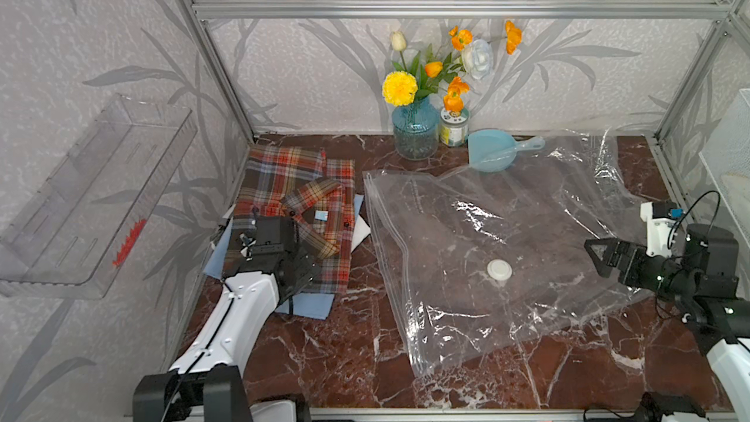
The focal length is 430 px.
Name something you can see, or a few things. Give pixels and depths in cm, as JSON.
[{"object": "clear plastic vacuum bag", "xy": [482, 269], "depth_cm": 96.3}, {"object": "white vacuum bag valve", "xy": [498, 269], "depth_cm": 94.9}, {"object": "artificial flower bouquet", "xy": [513, 36], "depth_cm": 95.2}, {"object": "small white lidded jar", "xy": [453, 126], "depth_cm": 116.2}, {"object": "blue glass flower vase", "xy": [416, 122], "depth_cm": 111.1}]
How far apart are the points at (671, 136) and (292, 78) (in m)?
1.064
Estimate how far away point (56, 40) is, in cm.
65.0
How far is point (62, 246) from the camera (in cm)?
63.8
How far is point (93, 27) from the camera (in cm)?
72.1
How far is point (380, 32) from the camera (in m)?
1.032
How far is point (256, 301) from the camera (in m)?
0.553
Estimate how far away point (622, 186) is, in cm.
109.6
